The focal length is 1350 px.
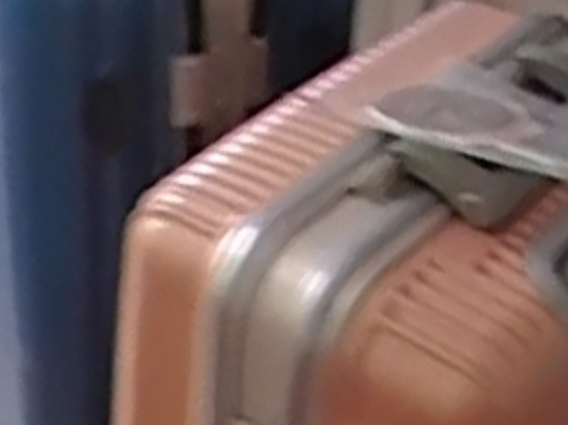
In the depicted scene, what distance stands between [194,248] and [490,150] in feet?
0.544

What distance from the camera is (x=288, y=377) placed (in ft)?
2.307

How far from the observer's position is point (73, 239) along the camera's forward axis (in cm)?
101.0

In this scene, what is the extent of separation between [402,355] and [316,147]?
0.496 feet

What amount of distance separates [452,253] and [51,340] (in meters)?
0.468

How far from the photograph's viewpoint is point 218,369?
72.6 centimetres

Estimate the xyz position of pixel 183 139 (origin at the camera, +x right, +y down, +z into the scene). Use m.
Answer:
(-0.074, -0.054, 0.993)

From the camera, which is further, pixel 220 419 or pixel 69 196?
pixel 69 196

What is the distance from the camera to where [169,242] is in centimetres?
74.3

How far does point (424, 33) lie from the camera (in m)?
0.943

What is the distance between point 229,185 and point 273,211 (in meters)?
0.039

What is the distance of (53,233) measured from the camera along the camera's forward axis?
1020mm

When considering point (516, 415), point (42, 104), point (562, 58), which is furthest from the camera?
point (42, 104)

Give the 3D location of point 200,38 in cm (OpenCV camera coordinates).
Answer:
(-5.9, -12.3, 95.2)

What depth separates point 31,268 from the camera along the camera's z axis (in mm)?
1051

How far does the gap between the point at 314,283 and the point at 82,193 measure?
1.070 feet

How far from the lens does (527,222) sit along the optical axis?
0.713 metres

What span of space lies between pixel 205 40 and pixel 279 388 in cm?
33.1

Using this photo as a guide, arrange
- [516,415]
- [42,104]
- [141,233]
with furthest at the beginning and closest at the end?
[42,104]
[141,233]
[516,415]

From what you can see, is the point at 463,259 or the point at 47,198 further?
the point at 47,198

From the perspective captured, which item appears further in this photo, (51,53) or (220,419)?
(51,53)

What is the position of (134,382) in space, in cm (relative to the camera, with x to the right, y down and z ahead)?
(-9.3, 10.7, 84.4)

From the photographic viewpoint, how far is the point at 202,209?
741 millimetres
